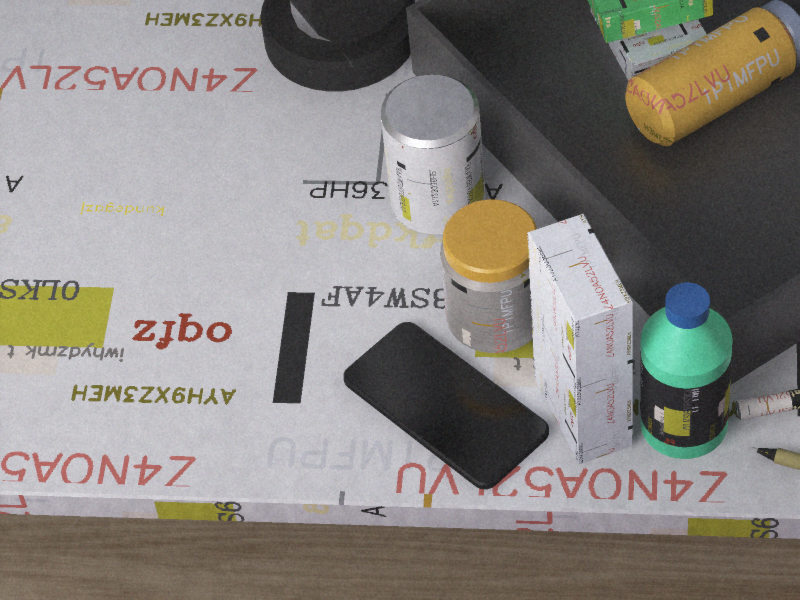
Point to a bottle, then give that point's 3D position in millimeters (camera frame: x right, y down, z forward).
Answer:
(685,375), at (196, 52, 1732)

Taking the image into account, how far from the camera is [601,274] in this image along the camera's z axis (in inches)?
67.00

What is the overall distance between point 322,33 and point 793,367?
45.7 centimetres

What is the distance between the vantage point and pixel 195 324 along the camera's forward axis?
1919 millimetres

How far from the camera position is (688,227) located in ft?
6.358

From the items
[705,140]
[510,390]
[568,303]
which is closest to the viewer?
[568,303]

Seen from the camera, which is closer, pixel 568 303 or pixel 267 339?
pixel 568 303

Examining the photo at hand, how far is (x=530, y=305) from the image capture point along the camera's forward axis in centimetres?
184.7

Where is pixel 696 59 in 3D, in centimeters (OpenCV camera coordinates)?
(23.0, -18.7, 196.1)

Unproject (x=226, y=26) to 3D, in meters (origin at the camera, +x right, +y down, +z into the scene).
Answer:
(-0.145, -0.228, 2.108)

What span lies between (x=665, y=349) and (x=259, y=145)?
444mm

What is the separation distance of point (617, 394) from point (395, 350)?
0.195 metres

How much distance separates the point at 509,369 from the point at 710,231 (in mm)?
198

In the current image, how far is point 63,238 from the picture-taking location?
1.980m

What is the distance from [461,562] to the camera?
266.7 centimetres

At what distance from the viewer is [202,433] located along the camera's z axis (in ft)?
6.091

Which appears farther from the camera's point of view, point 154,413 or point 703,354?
point 154,413

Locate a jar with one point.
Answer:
[715, 73]

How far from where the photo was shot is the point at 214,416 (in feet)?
6.119
